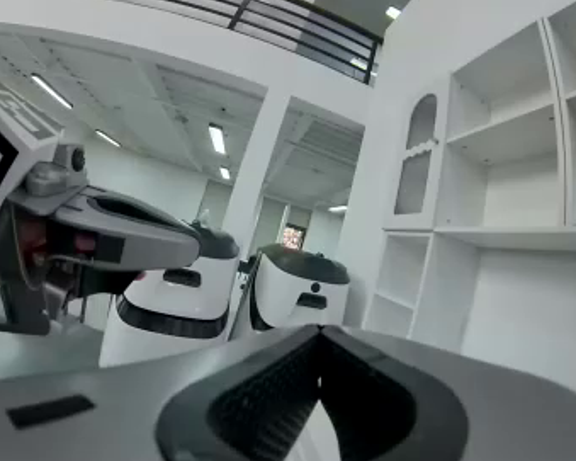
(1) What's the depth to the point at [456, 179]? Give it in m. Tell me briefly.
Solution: Measured from the camera, the point at [456, 179] is 0.76m away.
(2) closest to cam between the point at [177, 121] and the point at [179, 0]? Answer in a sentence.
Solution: Of the two, the point at [177, 121] and the point at [179, 0], the one nearest the camera is the point at [179, 0].
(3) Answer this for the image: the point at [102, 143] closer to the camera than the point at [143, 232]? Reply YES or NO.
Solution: NO
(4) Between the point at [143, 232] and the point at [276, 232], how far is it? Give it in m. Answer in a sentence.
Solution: From the point at [276, 232] to the point at [143, 232] it is 6.03m.
